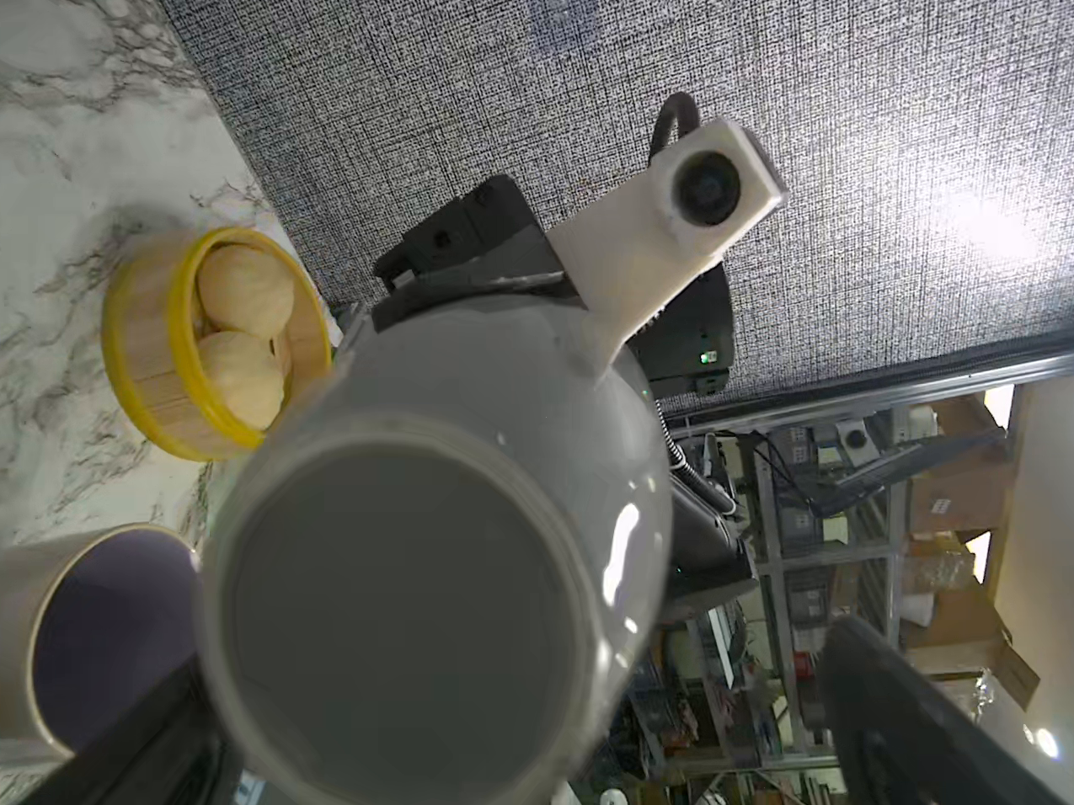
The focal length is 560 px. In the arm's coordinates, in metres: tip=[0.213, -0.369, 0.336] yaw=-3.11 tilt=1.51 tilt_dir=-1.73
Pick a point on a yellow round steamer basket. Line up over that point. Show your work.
Yellow round steamer basket: pixel (173, 406)
Where the gripper would land: left of the picture
Error right in the picture ~ 0.088 m
Error up in the picture ~ 0.221 m
Picture right, in the arm's axes = (cos(yaw), sin(yaw)) = (cos(-3.11), sin(-3.11)) = (-1.000, -0.032)
Picture up, in the arm's axes = (-sin(yaw), cos(yaw)) = (0.032, -1.000)
Move = error right * picture right + error up * picture up = 0.088 * (-1.000, -0.032) + 0.221 * (0.032, -1.000) = (-0.081, -0.224) m
New position = tip + move = (0.213, -0.369) + (-0.081, -0.224) = (0.132, -0.593) m
Length of the move = sqrt((-0.081)**2 + (-0.224)**2) = 0.238 m
Lined up to begin with (within 0.02 m)? 0.238 >= 0.02, so no
